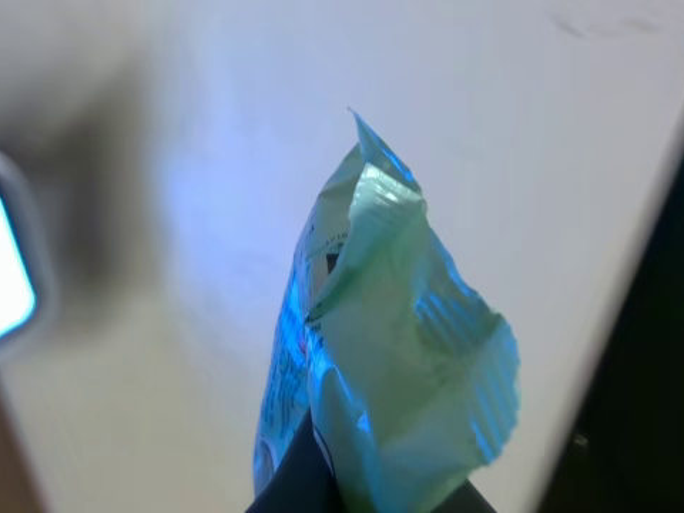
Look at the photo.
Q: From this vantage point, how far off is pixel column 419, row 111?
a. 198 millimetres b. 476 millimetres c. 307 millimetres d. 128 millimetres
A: a
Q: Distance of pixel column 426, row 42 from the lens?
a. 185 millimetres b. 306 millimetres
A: a
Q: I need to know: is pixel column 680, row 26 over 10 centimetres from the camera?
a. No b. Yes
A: b
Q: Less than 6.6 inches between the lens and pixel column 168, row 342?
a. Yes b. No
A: b
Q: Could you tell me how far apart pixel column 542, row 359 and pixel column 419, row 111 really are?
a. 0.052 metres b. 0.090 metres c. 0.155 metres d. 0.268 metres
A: c
